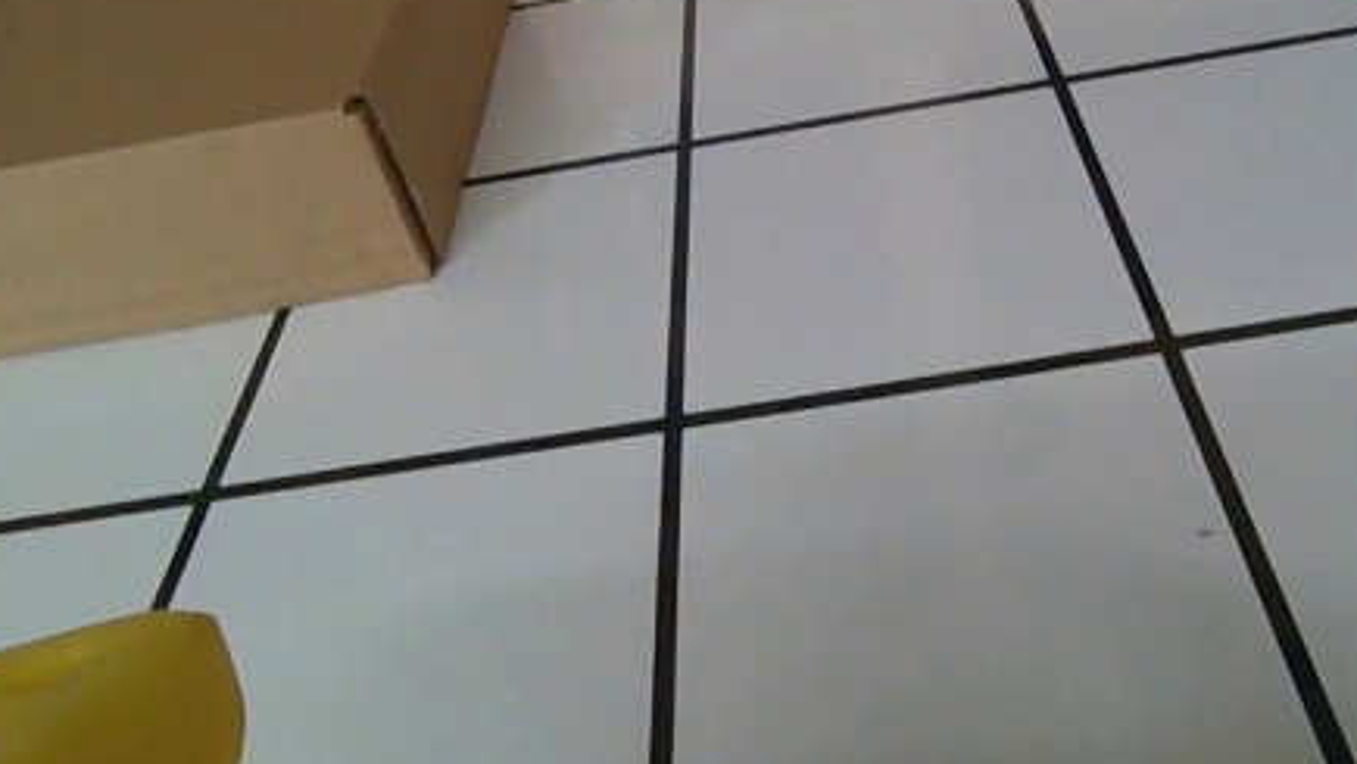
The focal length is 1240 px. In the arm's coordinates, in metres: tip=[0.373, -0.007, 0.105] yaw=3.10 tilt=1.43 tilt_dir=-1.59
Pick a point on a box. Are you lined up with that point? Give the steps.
Box: at (176, 116)
Going straight down, the gripper lands: below the image
Offset right in the image ≈ -0.155 m
Offset up in the image ≈ 0.187 m
Image right, in the arm's axes = (cos(yaw), sin(yaw)) = (cos(3.10), sin(3.10)) = (-0.999, 0.042)
Image up, in the arm's axes = (-sin(yaw), cos(yaw)) = (-0.042, -0.999)
Move = offset right × image right + offset up × image up = -0.155 × (-0.999, 0.042) + 0.187 × (-0.042, -0.999) = (0.147, -0.193) m
New position = tip + move = (0.373, -0.007) + (0.147, -0.193) = (0.520, -0.200) m
Distance to move = √(0.147² + (-0.193)²) = 0.243 m
Lined up (within 0.02 m)? 0.243 ≥ 0.02, so no
